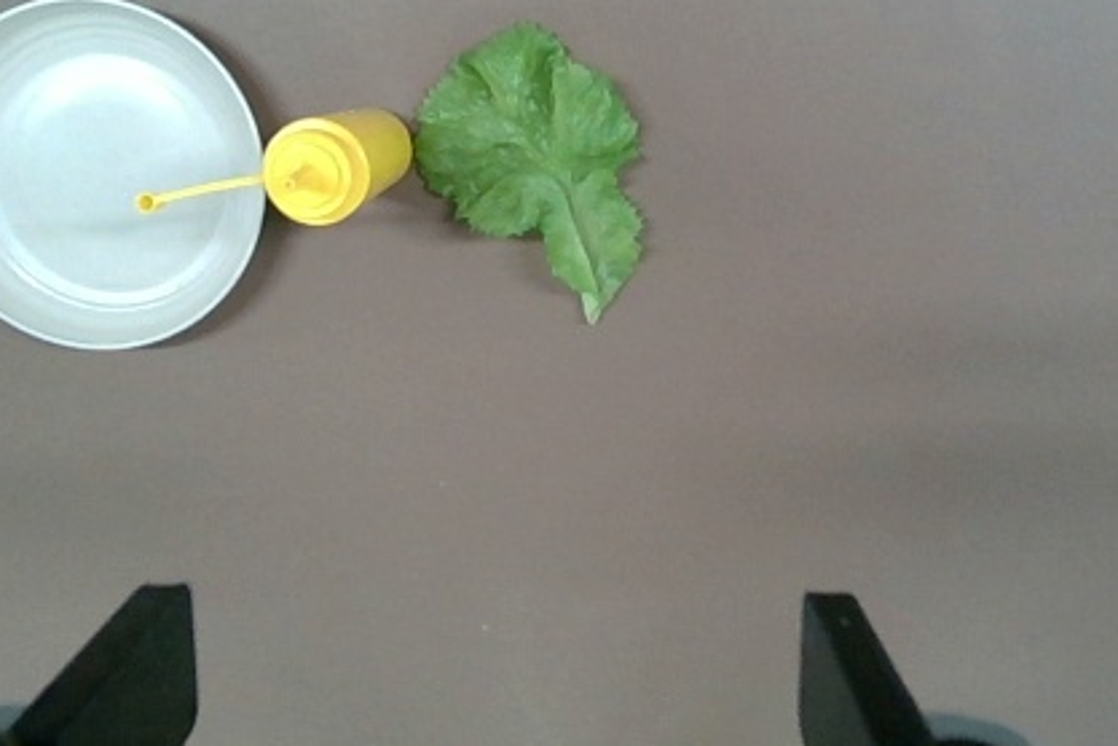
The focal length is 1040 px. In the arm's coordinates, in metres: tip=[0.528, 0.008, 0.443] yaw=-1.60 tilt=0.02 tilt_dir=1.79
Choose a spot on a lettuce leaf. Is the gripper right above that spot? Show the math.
Lettuce leaf: pixel (529, 138)
Spot straight below the gripper: (563, 252)
Error right in the picture ≈ -0.018 m
Error up in the picture ≈ 0.065 m
Picture right, in the arm's axes = (cos(yaw), sin(yaw)) = (cos(-1.60), sin(-1.60)) = (-0.029, -1.000)
Picture up, in the arm's axes = (-sin(yaw), cos(yaw)) = (1.000, -0.029)
Move = error right · picture right + error up · picture up = -0.018 · (-0.029, -1.000) + 0.065 · (1.000, -0.029) = (0.066, 0.016) m
Target = tip + move = (0.528, 0.008) + (0.066, 0.016) = (0.594, 0.024) m
Distance to move = √(0.066² + 0.016²) = 0.068 m
Lined up (within 0.02 m)? 0.068 ≥ 0.02, so no
